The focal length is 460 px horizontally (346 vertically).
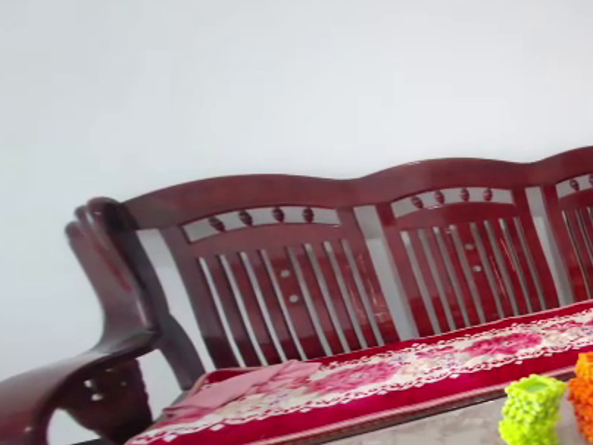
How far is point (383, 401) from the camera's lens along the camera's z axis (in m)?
0.94

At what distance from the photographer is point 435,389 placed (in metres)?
0.91

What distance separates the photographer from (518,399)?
0.45 metres

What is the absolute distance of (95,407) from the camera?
1208 mm

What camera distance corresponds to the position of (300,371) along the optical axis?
1329mm

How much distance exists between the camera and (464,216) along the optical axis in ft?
4.61

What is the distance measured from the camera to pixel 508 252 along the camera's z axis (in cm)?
136.3
